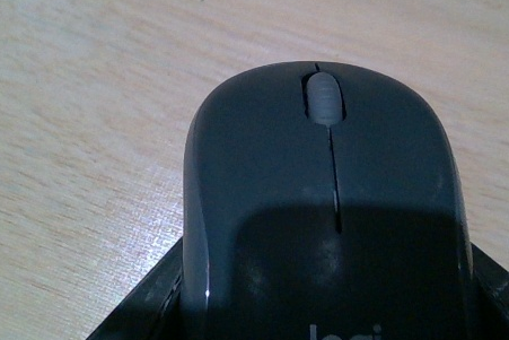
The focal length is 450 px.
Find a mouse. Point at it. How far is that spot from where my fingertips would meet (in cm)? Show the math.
Where the fingertips would meet: at (315, 245), depth ≈ 10.0 cm
Mouse: at (326, 296), depth ≈ 7.2 cm
Forward = object depth - fingertip depth = 7.2 - 10.0 = -2.8 cm
Right of the fingertips ≈ 0.0 cm
Down from the fingertips ≈ 0.2 cm
Total distance = √(forward² + right² + down²) = √((-2.8)² + 0.0² + 0.2²) = 2.8 cm
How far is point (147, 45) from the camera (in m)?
0.13
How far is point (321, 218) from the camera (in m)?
0.08
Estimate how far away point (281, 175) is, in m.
0.08
